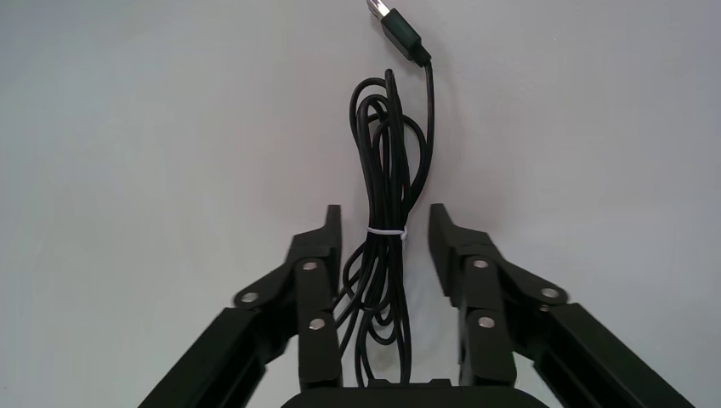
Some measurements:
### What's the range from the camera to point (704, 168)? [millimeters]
155 millimeters

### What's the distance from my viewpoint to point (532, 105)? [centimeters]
16.6 centimeters

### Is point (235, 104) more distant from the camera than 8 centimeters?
yep

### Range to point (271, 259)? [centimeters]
20.3 centimeters

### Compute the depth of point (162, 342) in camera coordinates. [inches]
9.0 inches

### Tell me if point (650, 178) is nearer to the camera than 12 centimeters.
nope

